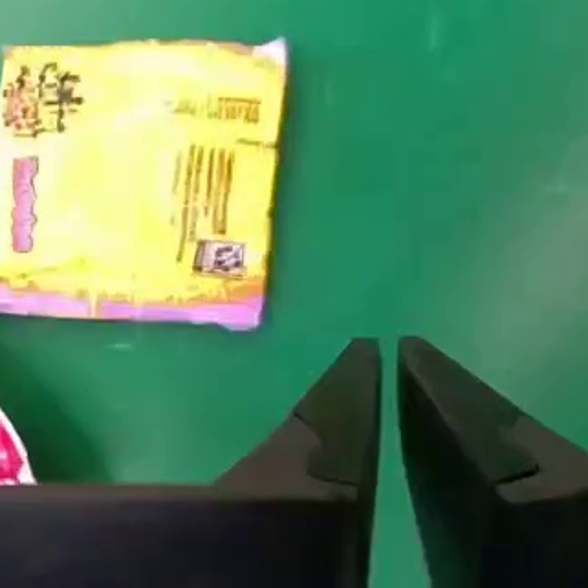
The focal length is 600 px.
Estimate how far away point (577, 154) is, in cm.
15.8
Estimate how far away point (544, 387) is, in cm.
15.0
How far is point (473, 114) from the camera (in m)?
0.161
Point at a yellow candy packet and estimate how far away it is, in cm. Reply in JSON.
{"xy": [125, 228], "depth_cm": 15.5}
